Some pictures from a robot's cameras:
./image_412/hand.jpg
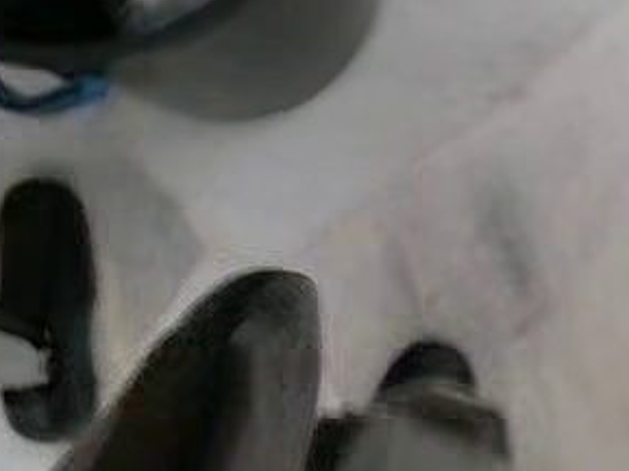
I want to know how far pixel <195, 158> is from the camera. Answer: 682 millimeters
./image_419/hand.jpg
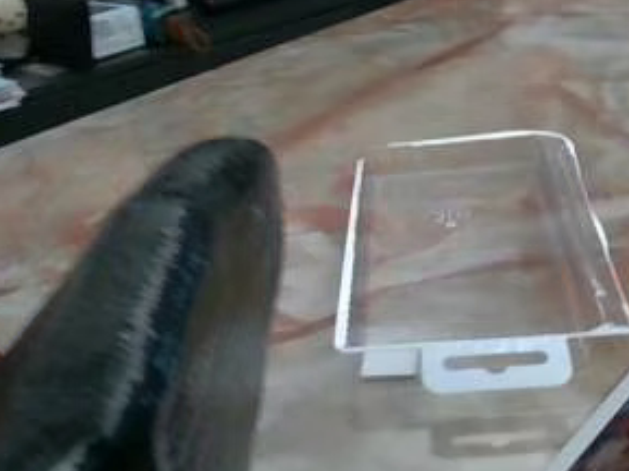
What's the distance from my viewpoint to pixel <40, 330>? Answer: 66 millimeters
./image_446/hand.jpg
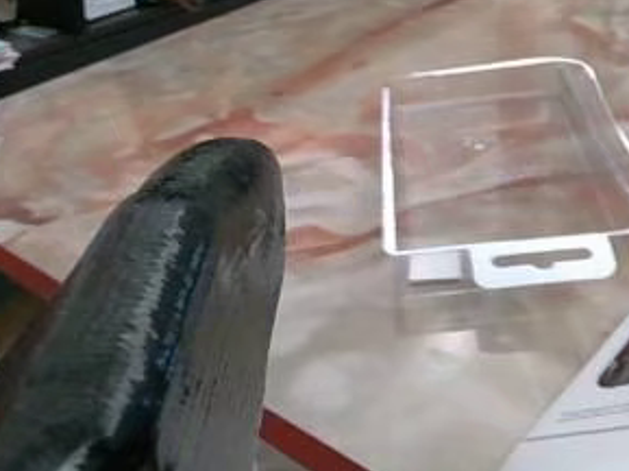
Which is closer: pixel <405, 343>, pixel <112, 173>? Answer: pixel <405, 343>
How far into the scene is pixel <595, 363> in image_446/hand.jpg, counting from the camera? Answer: 254 millimeters
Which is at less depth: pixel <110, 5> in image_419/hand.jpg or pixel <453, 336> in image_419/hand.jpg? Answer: pixel <453, 336> in image_419/hand.jpg
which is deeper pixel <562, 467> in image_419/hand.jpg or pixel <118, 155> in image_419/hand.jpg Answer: pixel <118, 155> in image_419/hand.jpg
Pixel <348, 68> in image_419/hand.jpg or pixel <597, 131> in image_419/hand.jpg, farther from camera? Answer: pixel <348, 68> in image_419/hand.jpg
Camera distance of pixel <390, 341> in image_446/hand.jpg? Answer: 294 millimeters
